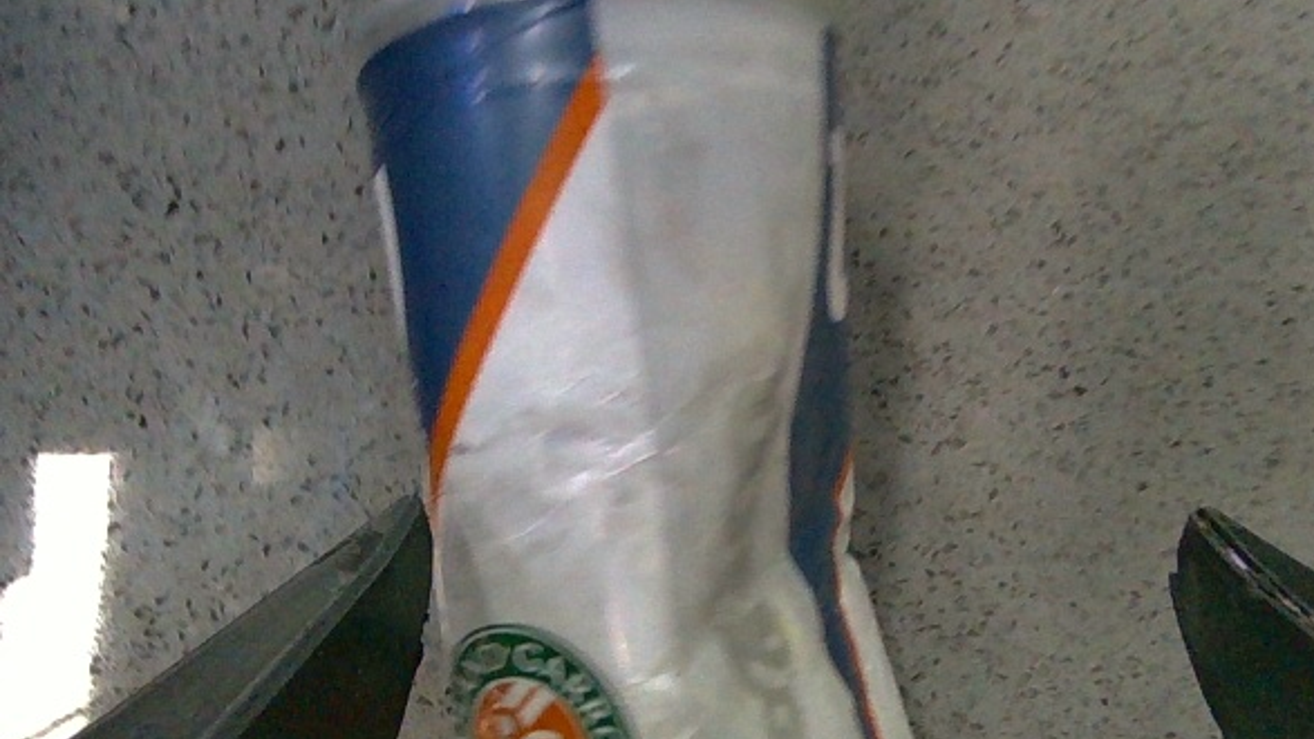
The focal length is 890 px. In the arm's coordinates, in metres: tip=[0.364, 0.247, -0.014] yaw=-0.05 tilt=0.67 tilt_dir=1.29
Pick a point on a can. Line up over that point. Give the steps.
Can: at (598, 108)
Going straight down, the gripper lands at: (679, 491)
Gap right in the picture: about -0.023 m
Gap up in the picture: about 0.045 m
Picture right, in the arm's axes = (cos(yaw), sin(yaw)) = (cos(-0.05), sin(-0.05)) = (0.999, -0.050)
Picture up, in the arm's axes = (-sin(yaw), cos(yaw)) = (0.050, 0.999)
Move = gap right * picture right + gap up * picture up = -0.023 * (0.999, -0.050) + 0.045 * (0.050, 0.999) = (-0.021, 0.046) m
Target = tip + move = (0.364, 0.247) + (-0.021, 0.046) = (0.343, 0.293) m
Length of the move = sqrt((-0.021)^2 + 0.046^2) = 0.051 m
Lined up already (within 0.02 m)? 0.051 >= 0.02, so no
